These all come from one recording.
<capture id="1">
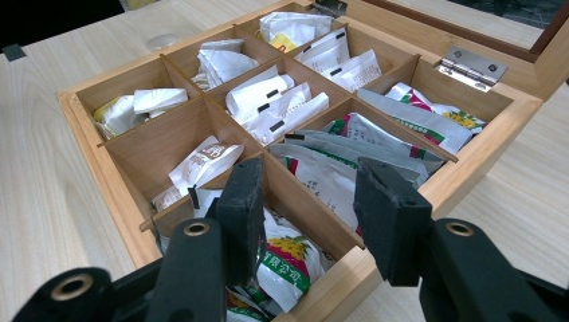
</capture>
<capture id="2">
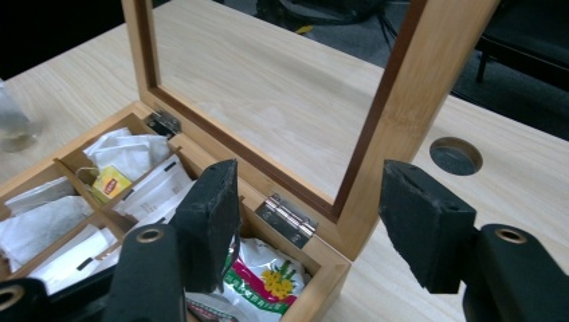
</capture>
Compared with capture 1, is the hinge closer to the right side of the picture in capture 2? no
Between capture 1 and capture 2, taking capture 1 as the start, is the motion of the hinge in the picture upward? no
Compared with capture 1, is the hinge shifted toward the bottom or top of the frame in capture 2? bottom
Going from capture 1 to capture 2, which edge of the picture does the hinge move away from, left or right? right
